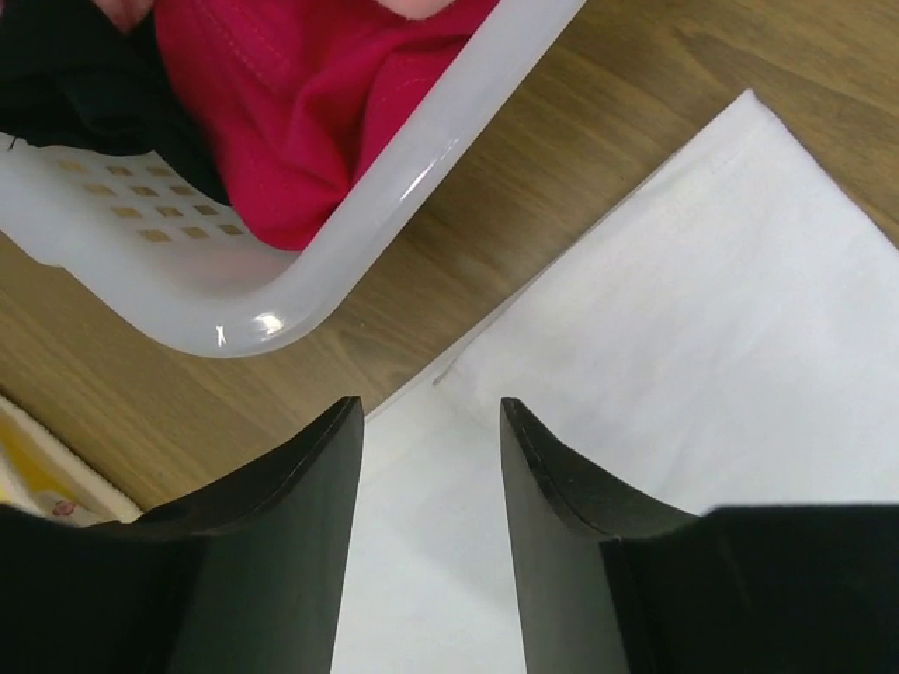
Suppose two copies of the white cloth at (x=707, y=347) slid sideways at the same speed in opposite directions. Which way, left or right, is the one that exits the photo first going?
A. left
B. right
B
From the middle of the image, which direction, right or left, should a sideways sweep go so that it meets the red garment at (x=301, y=87) on its way to the border?
A. right
B. left
B
Moving sideways, through which edge could the red garment at (x=301, y=87) leave the frame after the shorter trip: right or left?
A. right
B. left
B
